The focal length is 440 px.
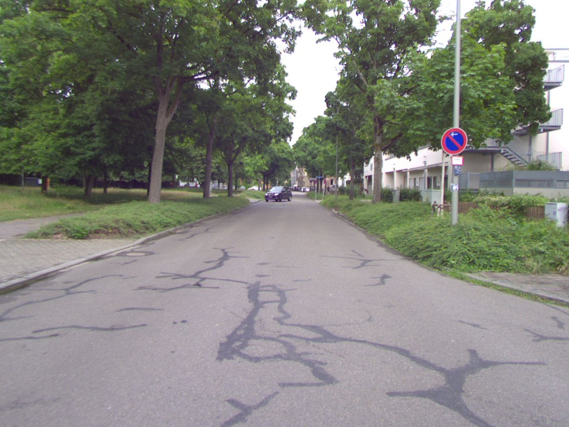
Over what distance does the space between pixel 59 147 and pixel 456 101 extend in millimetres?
17953

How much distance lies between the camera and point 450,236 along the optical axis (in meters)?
9.70

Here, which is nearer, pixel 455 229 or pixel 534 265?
pixel 534 265

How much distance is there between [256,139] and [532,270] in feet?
114

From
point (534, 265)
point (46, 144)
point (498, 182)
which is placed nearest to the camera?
point (534, 265)

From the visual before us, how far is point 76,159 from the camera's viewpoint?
21.2 m

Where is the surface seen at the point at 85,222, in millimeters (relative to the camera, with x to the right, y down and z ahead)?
(-5426, 232, 11816)

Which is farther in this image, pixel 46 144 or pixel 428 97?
pixel 46 144

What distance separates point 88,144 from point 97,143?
106 cm

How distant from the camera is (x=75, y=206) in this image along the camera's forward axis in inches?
829

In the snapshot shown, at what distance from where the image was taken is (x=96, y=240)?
11283 mm

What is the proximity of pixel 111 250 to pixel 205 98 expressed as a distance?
38.9 ft

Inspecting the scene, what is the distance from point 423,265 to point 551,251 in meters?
2.28

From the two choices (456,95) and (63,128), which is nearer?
(456,95)

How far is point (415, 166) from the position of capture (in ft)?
147

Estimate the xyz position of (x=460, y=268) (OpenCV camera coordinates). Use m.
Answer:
(3.25, 0.97, 8.47)

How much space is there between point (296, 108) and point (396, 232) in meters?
16.8

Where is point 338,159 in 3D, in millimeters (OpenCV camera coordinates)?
(4474, -4366, 37238)

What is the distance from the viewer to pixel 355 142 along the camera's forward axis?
3390 cm

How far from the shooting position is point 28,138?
2207 cm

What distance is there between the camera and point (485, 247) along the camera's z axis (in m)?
8.90

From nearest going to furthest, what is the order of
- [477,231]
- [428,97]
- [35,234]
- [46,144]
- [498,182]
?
[477,231] → [35,234] → [428,97] → [46,144] → [498,182]

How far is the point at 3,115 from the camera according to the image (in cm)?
2714
